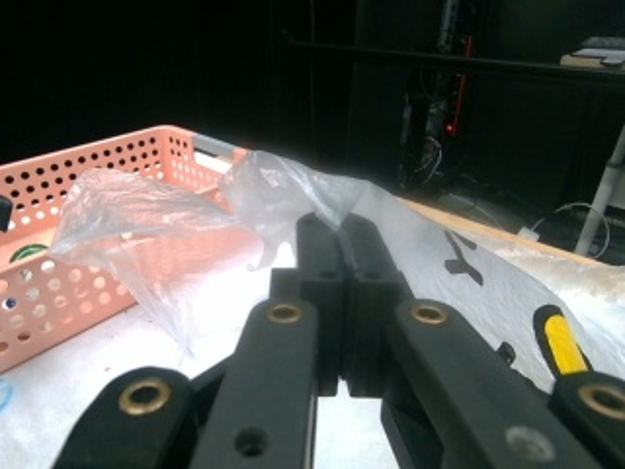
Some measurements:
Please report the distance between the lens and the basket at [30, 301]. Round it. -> 29 cm
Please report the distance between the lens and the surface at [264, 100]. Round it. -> 145 cm
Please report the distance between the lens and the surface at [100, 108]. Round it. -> 116 cm
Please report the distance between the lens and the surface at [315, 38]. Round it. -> 142 cm
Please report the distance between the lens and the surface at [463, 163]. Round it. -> 199 cm
